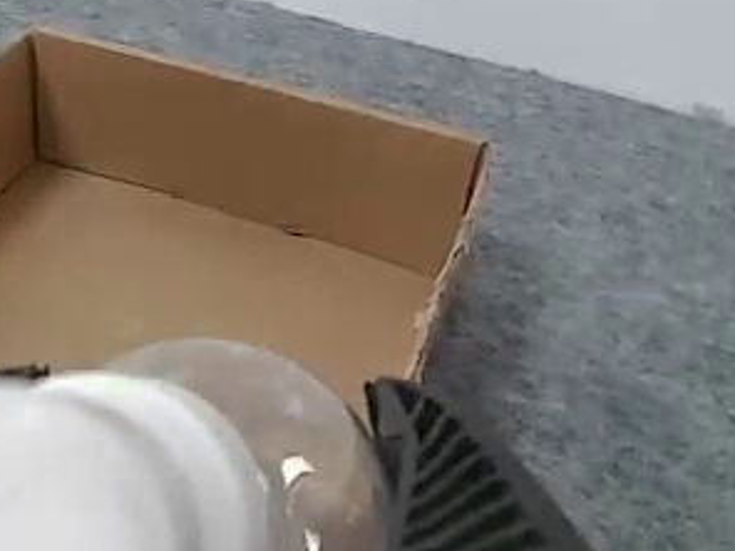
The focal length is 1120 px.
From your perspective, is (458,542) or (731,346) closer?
(458,542)

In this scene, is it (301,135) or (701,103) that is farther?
(701,103)

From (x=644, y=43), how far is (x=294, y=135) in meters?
0.228

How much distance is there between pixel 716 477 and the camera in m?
0.322

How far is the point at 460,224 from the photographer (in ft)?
1.170

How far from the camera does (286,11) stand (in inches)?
21.01

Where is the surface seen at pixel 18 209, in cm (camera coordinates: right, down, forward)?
(-12.1, -2.2, 38.0)

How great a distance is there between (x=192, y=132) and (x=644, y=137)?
7.56 inches

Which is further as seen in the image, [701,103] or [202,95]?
[701,103]

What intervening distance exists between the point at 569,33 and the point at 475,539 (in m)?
0.458

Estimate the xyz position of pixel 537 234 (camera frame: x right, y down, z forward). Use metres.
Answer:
(0.059, -0.015, 0.402)

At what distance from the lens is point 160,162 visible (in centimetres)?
39.0

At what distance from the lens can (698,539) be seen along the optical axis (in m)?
0.304

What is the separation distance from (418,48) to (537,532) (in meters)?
0.431

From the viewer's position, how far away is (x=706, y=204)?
0.430m

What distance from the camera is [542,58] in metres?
0.539

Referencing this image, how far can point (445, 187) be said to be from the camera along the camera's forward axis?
13.89 inches
